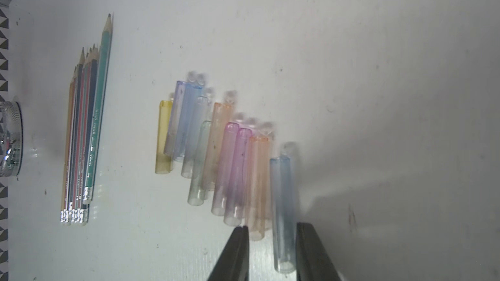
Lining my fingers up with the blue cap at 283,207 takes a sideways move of 1.0 cm right.
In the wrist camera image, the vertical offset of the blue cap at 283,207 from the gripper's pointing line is 0.7 cm up.
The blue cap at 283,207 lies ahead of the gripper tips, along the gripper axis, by 1.0 cm.
